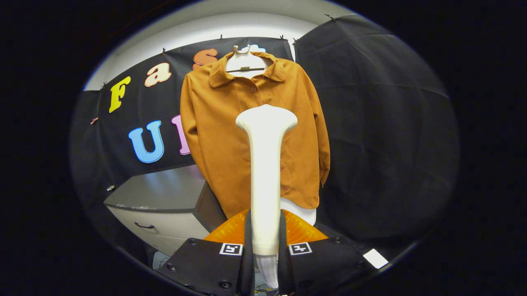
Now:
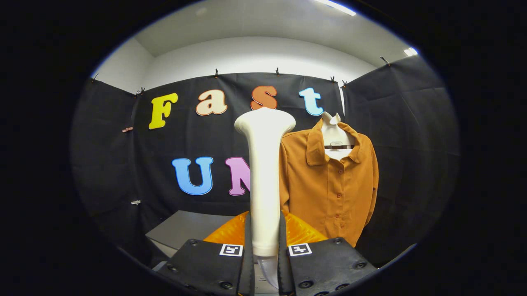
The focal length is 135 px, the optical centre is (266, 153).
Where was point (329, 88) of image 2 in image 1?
[277, 44]
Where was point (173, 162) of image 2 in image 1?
[129, 134]
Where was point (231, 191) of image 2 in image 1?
[181, 151]
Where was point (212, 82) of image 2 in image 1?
[159, 58]
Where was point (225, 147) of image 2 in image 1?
[171, 109]
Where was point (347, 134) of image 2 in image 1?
[263, 59]
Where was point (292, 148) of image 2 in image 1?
[197, 77]
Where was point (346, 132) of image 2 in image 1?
[261, 58]
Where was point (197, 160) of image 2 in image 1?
[148, 126]
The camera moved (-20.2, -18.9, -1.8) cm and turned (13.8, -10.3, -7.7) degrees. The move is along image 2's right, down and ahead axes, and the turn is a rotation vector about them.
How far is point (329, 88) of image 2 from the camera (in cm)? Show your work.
Same point in image 1: (277, 44)
Lens distortion: too large to triangulate
Estimated depth ≈ 107.5 cm
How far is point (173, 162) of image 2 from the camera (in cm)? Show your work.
Same point in image 1: (129, 134)
Lens distortion: too large to triangulate
Estimated depth ≈ 82.8 cm
